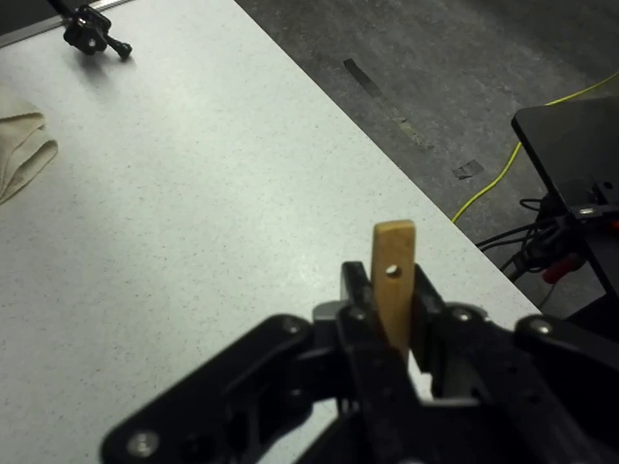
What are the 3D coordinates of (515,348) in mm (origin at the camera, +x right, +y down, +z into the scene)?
(46, 26, 108)

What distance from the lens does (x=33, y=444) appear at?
1.083 ft

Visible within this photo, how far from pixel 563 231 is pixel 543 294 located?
3.113ft

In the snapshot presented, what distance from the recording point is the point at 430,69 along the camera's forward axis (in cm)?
183.6

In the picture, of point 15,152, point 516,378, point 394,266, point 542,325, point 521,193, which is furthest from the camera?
point 521,193

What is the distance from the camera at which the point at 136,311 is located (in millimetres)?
381

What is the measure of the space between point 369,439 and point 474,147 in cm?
171.4

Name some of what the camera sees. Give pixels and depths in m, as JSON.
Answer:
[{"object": "handle", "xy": [394, 292], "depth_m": 0.149}]

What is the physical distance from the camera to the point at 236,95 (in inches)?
19.81

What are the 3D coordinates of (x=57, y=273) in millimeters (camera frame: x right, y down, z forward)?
(-213, 35, 392)

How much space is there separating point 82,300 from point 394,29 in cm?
186.3

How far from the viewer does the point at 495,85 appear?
1816 mm

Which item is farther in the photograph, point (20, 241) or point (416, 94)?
point (416, 94)

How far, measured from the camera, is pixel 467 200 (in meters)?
1.553

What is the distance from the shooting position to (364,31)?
1.923 metres

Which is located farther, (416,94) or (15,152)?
(416,94)

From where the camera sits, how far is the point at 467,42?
1.923 metres

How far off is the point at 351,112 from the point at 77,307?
1453mm
